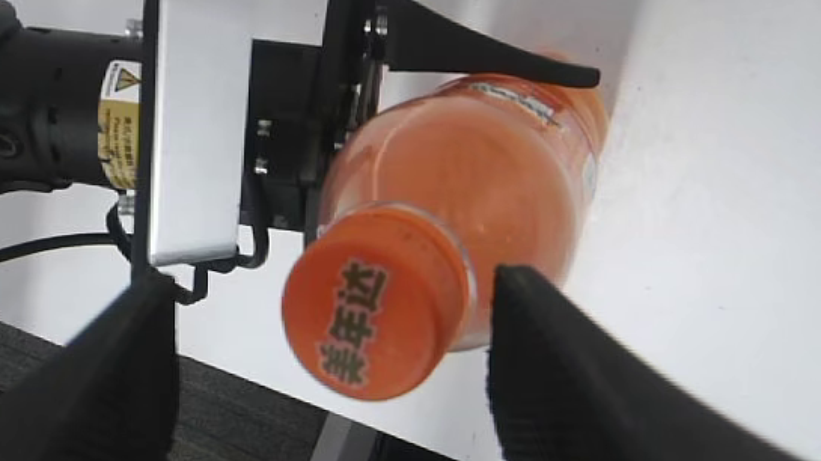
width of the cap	3.6 centimeters
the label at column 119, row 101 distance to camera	24.9 centimeters
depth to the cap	12.8 centimeters
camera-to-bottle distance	16.3 centimeters
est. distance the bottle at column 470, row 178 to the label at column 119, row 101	13.7 centimeters
